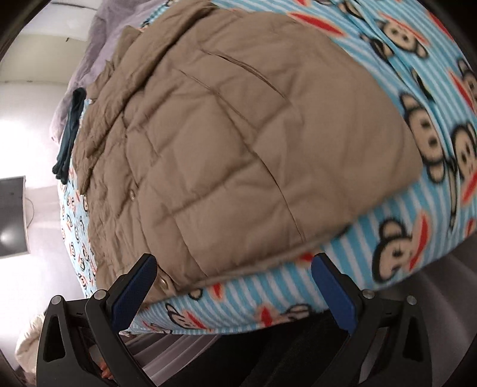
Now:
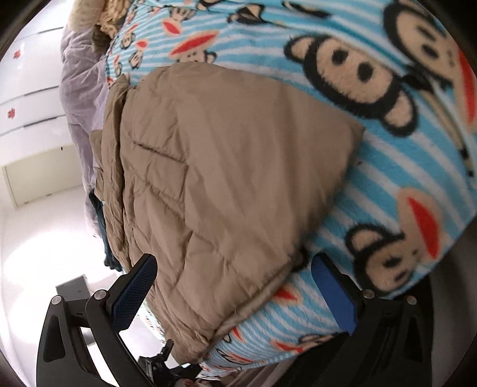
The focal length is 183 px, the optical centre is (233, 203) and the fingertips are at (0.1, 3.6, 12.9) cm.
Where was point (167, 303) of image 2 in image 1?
[143, 233]
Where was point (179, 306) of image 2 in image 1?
[168, 238]
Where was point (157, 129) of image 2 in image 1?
[264, 56]
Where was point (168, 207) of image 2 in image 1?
[236, 127]
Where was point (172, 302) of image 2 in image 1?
[157, 232]
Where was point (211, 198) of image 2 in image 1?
[307, 143]
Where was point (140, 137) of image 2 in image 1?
[228, 50]
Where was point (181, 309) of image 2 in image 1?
[168, 243]
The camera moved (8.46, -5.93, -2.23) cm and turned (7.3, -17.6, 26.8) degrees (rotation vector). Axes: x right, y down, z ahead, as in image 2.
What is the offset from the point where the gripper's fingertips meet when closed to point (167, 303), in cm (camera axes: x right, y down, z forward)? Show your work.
Match in image 1: (143, 233)
Lens distortion: too large to triangulate
Estimated depth: about 24.1 cm
Right of the camera: about -10.4 cm
Down from the camera: about 15.7 cm
From the fingertips = (right, down, depth) - fingertips = (-10.4, 15.7, 24.1) - (0.1, 3.6, 12.9) = (-10.5, 12.1, 11.2) cm
Would closing now pinch that exact spot? no
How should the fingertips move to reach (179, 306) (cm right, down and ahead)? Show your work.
Match in image 1: (168, 238)
Lens distortion: too large to triangulate
Estimated depth: about 21.8 cm
Right of the camera: about -7.6 cm
Down from the camera: about 14.4 cm
From the fingertips = (right, down, depth) - fingertips = (-7.6, 14.4, 21.8) - (0.1, 3.6, 12.9) = (-7.7, 10.8, 8.9) cm
Would closing now pinch that exact spot? no
